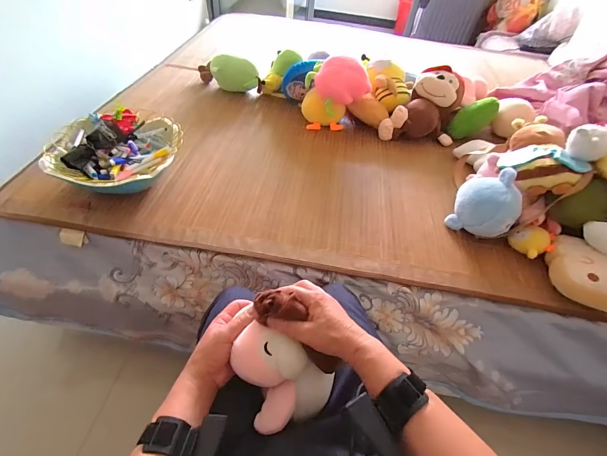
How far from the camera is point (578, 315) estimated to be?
0.65 m

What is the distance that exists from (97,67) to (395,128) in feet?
5.79

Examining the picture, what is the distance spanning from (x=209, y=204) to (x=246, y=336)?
1.395 feet

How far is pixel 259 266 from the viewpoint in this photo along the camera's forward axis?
678 millimetres

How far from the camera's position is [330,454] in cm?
37.8

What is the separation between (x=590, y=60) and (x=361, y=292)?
1.42 meters

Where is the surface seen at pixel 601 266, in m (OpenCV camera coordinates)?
(0.616, 0.080, 0.641)

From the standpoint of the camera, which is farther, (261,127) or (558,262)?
(261,127)

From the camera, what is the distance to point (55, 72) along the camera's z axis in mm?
1518

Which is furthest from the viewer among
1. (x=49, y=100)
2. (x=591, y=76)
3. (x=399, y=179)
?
(x=49, y=100)

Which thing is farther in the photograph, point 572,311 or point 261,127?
point 261,127

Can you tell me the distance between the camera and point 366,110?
1.02 metres

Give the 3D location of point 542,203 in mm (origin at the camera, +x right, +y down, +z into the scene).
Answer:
(560, -58, 725)

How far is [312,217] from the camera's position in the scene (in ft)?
2.51

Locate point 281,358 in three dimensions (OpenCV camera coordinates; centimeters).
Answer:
(-2.9, 16.9, 40.1)

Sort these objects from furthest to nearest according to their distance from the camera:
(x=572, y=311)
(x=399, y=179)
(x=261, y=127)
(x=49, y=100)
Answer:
(x=49, y=100), (x=261, y=127), (x=399, y=179), (x=572, y=311)

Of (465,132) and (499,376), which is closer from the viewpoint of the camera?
(499,376)

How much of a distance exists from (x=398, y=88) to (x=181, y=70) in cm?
84.7

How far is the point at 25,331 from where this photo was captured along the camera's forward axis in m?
1.23

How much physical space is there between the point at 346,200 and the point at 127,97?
0.82 meters

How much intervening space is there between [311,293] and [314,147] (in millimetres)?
652

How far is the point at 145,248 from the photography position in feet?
2.25

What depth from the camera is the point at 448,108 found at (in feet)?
3.53
